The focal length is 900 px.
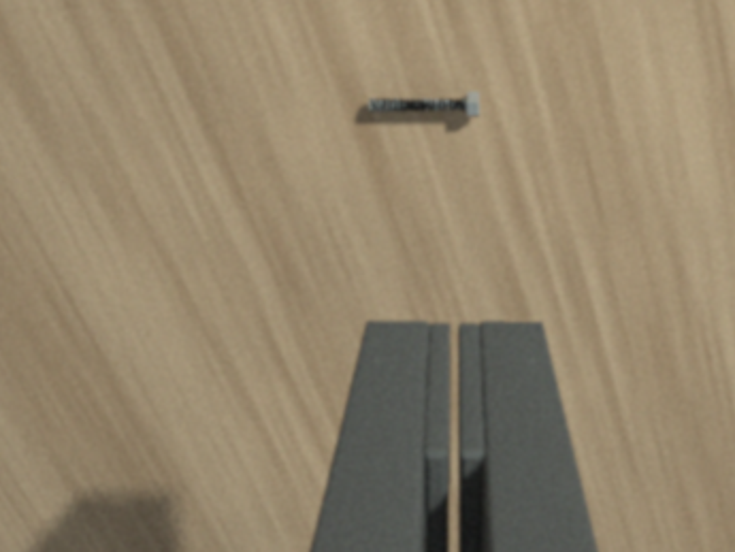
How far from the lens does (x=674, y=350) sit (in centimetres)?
20.1

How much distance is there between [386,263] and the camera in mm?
198

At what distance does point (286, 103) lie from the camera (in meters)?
0.181

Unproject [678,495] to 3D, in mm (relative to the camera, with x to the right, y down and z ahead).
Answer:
(77, 54, 222)

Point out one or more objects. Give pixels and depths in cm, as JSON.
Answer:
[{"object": "bolt", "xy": [427, 105], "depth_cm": 17.4}]

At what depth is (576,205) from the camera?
0.185 m

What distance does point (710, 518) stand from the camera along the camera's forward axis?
22.5 centimetres

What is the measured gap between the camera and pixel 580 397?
21.0 centimetres

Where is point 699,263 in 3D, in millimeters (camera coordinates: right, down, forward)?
(71, -3, 189)

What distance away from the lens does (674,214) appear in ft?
0.601

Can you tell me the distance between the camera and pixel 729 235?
0.605ft
